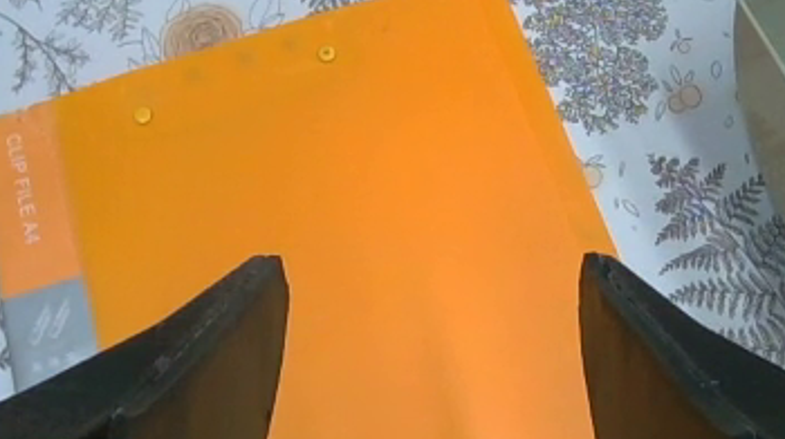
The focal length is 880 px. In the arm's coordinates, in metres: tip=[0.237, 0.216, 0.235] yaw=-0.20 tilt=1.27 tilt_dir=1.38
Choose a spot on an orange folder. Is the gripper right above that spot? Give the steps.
Orange folder: at (375, 144)
Where the gripper would land: (460, 421)
Gap right in the image ≈ -0.036 m
Gap up in the image ≈ 0.117 m
Image right, in the arm's axes = (cos(yaw), sin(yaw)) = (cos(-0.20), sin(-0.20)) = (0.980, -0.199)
Image up, in the arm's axes = (-sin(yaw), cos(yaw)) = (0.199, 0.980)
Move = gap right · image right + gap up · image up = -0.036 · (0.980, -0.199) + 0.117 · (0.199, 0.980) = (-0.012, 0.122) m
Target = tip + move = (0.237, 0.216) + (-0.012, 0.122) = (0.225, 0.338) m
Distance to move = √((-0.012)² + 0.122²) = 0.123 m
Lined up (within 0.02 m)? 0.123 ≥ 0.02, so no
